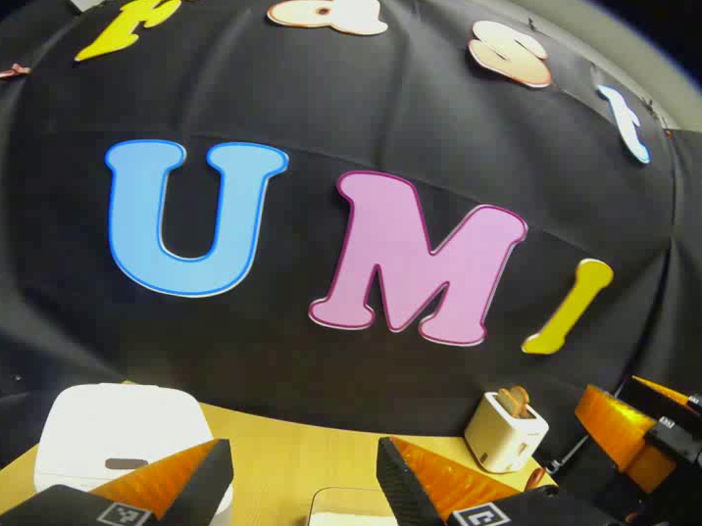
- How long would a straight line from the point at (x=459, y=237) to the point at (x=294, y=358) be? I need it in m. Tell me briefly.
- Looks like 0.397 m.
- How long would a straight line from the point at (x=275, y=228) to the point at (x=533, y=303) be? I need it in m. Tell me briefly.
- Looks like 0.518 m.
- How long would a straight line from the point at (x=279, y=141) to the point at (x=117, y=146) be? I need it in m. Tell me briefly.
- Looks like 0.303 m.
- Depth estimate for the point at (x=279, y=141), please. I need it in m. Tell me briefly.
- Looks like 0.457 m.
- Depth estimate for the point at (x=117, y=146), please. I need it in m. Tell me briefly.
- That's 0.415 m.
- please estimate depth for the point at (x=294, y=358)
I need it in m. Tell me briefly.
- Maybe 0.573 m.
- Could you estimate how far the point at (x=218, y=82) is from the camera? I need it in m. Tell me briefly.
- Looks like 0.422 m.
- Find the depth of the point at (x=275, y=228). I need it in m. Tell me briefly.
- Maybe 0.493 m.
